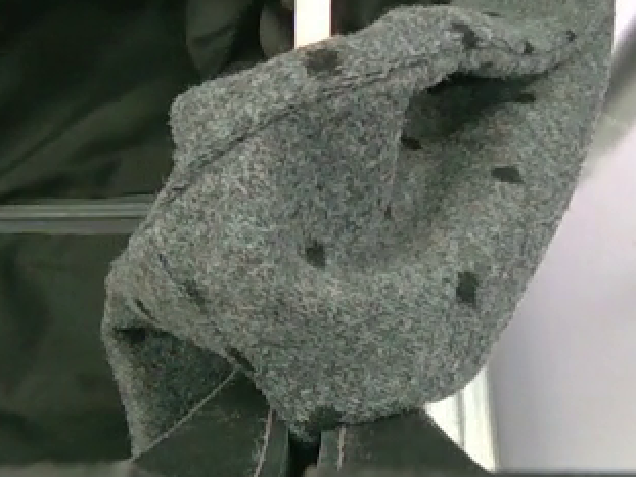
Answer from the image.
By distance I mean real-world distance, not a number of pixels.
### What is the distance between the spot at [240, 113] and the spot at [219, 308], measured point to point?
About 0.022 m.

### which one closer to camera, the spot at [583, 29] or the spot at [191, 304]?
The spot at [191, 304].

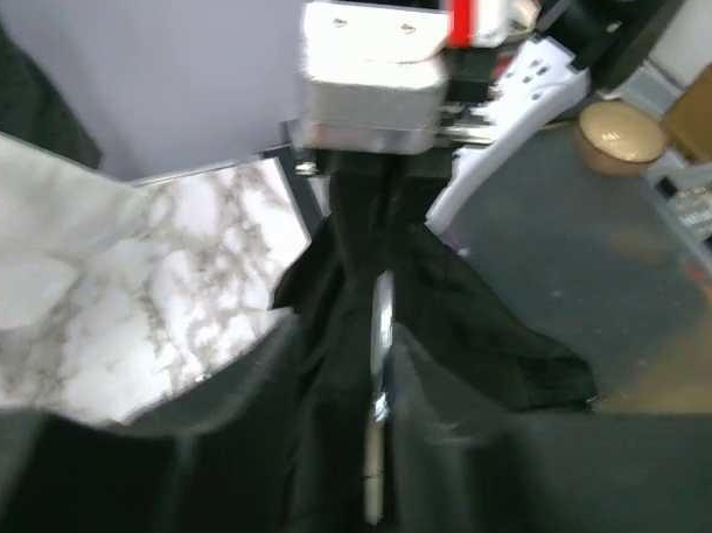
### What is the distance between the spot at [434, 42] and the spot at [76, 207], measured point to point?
About 0.222 m.

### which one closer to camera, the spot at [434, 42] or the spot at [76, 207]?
The spot at [434, 42].

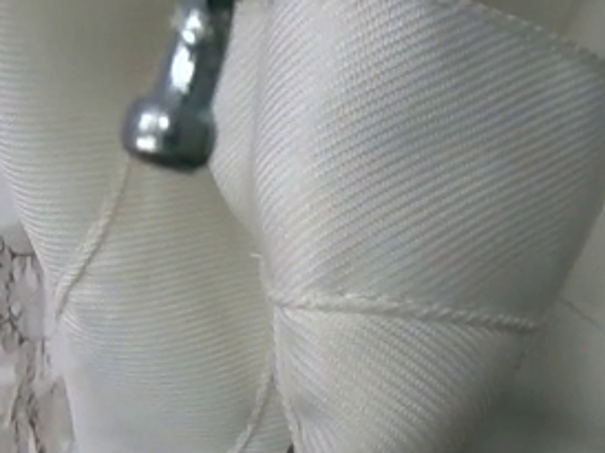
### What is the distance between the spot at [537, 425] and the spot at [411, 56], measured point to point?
About 0.075 m.

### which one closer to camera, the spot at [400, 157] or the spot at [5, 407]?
The spot at [400, 157].

